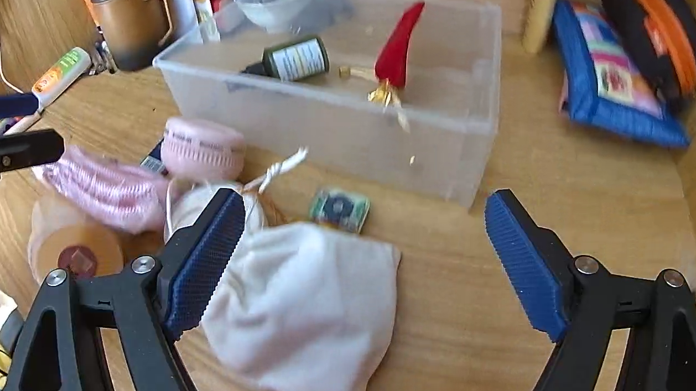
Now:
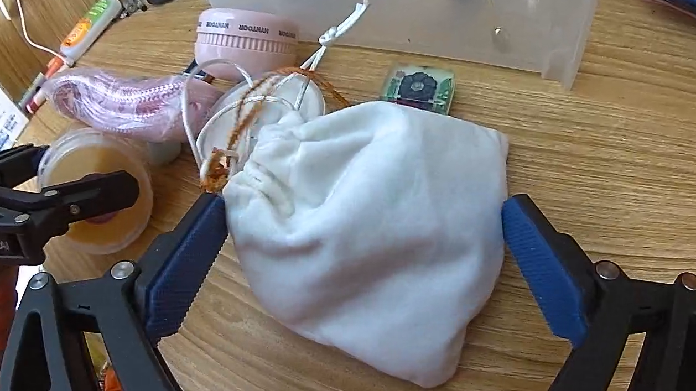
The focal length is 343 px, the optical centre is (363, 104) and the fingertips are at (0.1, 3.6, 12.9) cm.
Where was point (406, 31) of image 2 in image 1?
[335, 152]
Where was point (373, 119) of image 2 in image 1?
[299, 237]
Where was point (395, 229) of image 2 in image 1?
[314, 313]
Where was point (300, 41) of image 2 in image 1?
[247, 152]
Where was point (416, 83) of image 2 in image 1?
[337, 204]
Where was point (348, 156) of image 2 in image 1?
[281, 262]
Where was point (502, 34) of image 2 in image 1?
[415, 163]
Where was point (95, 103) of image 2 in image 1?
[81, 188]
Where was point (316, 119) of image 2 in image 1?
[259, 232]
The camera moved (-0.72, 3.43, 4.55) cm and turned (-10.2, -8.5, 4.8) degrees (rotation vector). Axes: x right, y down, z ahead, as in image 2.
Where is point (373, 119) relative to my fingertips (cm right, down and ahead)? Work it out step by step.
In image 1: (299, 237)
Lens distortion: too large to triangulate
Depth ≈ 11.9 cm
Right of the camera = (x - centre x) * depth / focal length = (373 - 363) * 11.9 / 343 = 0.3 cm
Down from the camera = (y - centre y) * depth / focal length = (119 - 104) * 11.9 / 343 = 0.5 cm
From the fingertips = (right, down, depth) - fingertips = (0.3, 0.5, 11.9) - (0.1, 3.6, 12.9) = (0.2, -3.1, -1.0) cm
Would closing now pinch that exact spot? no
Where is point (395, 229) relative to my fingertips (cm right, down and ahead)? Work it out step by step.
In image 1: (314, 313)
Lens distortion: too large to triangulate
Depth ≈ 9.5 cm
Right of the camera = (x - centre x) * depth / focal length = (395 - 363) * 9.5 / 343 = 0.9 cm
Down from the camera = (y - centre y) * depth / focal length = (229 - 104) * 9.5 / 343 = 3.5 cm
From the fingertips = (right, down, depth) - fingertips = (0.9, 3.5, 9.5) - (0.1, 3.6, 12.9) = (0.8, -0.1, -3.4) cm
Would closing now pinch that exact spot? maybe
